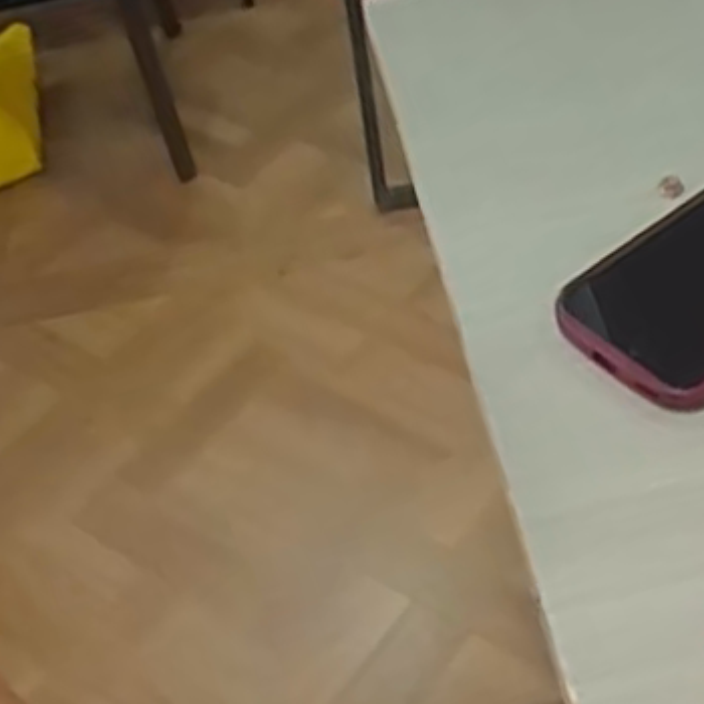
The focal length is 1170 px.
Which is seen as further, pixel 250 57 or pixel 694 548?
pixel 250 57

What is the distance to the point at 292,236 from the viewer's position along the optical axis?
1.63m

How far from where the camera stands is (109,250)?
167.5 cm

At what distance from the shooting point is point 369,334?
148.0cm

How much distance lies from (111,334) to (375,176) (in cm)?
42.0

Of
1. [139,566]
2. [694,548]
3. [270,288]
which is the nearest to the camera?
[694,548]

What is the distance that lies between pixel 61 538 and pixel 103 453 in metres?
0.13

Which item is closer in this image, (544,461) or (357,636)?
(544,461)

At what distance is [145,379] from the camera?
1532 mm

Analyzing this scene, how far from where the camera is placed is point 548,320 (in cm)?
47.9

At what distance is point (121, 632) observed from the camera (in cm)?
128.4

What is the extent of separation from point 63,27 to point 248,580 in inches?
42.01

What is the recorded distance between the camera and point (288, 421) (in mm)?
1446

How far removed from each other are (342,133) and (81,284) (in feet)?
1.40

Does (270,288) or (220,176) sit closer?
(270,288)

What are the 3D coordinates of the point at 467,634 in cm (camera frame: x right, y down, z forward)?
(12.0, 29.4, 121.2)

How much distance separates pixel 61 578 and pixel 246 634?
0.23 metres

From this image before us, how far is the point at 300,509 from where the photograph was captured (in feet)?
4.50

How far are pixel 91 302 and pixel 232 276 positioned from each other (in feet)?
0.62

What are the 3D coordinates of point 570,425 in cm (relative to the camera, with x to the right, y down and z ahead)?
(8.4, 2.8, 44.5)

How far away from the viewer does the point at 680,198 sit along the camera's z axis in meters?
0.52

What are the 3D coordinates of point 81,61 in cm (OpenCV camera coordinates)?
(-43.6, -47.0, 193.4)

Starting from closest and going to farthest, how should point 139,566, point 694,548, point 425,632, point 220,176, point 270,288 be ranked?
point 694,548 → point 425,632 → point 139,566 → point 270,288 → point 220,176
